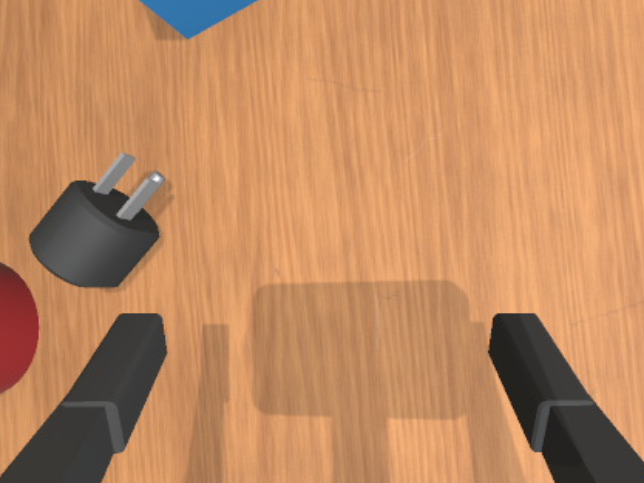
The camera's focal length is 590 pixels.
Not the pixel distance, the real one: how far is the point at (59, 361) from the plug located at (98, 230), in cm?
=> Around 7 centimeters, point to point.
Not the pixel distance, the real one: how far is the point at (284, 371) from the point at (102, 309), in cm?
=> Around 8 centimeters, point to point.
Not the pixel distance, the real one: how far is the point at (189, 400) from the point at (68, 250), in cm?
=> Around 7 centimeters, point to point.
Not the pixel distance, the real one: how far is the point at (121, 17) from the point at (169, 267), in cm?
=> Around 10 centimeters, point to point.
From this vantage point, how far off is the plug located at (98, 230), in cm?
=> About 19 centimeters.
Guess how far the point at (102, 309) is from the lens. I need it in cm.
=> I'd say 22 centimeters.
